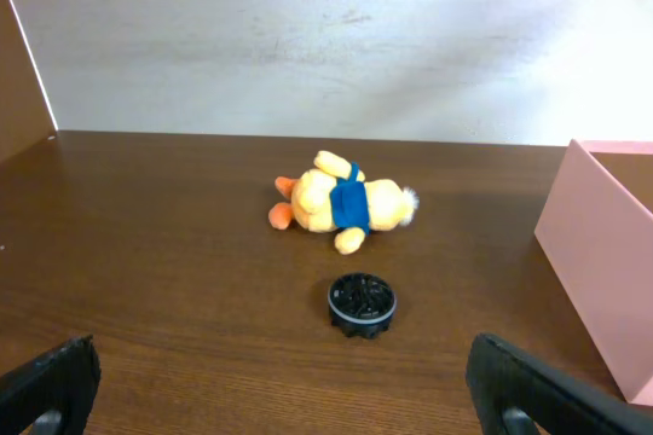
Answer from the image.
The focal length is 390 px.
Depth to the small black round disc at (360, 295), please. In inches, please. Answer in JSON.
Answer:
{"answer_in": 12.1}
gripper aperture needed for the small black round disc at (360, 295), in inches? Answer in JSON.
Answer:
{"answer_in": 2.0}
